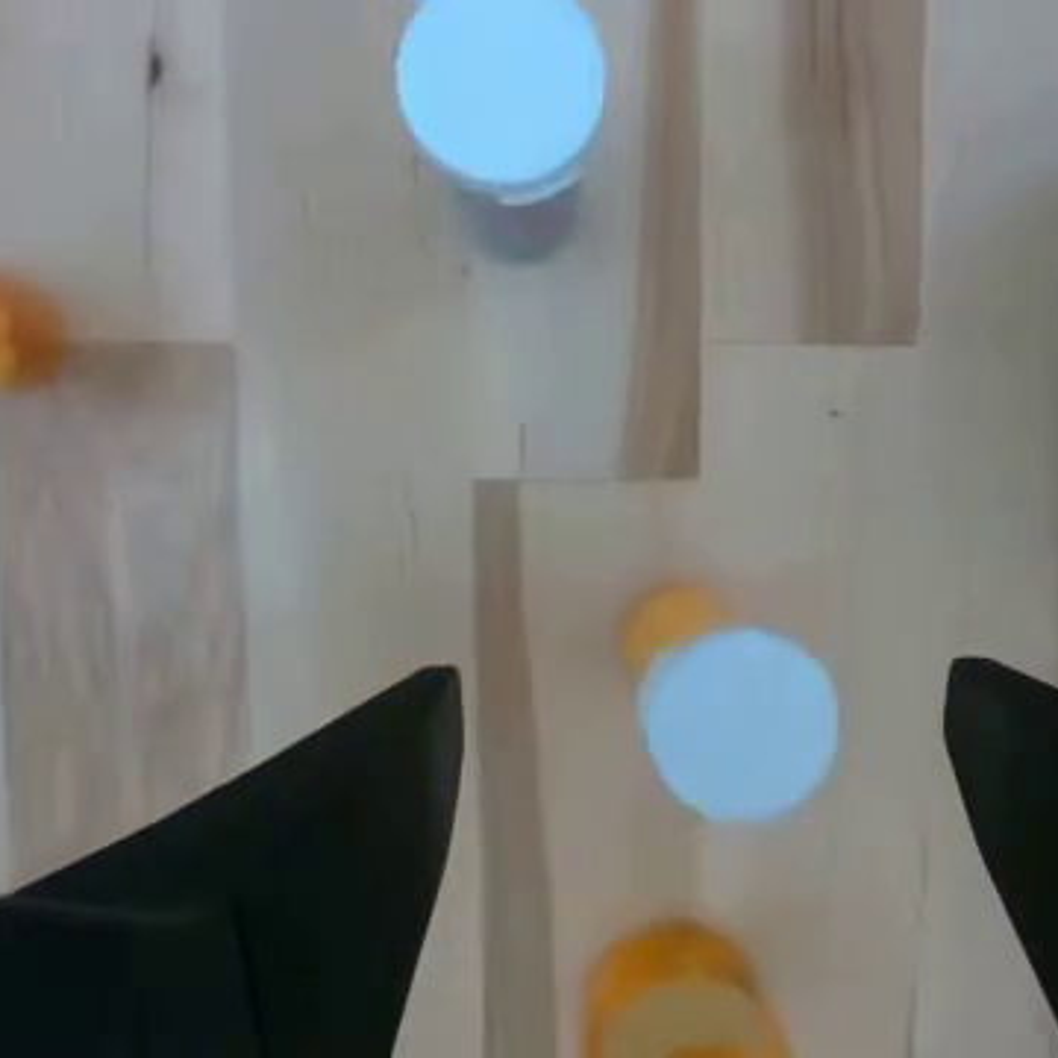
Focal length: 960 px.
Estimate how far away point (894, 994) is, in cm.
19.8
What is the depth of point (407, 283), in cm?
17.7
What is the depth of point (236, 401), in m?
0.177
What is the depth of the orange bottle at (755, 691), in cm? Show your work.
Physical span ≈ 2.5 cm
Edges: (642, 721), (827, 673)
Span in pixels = sqrt((827 - 642)^2 + (721 - 673)^2) = 191 px
Depth = focal length * physical span / span in pixels = 960 * 2.5 / 191 = 12.6 cm
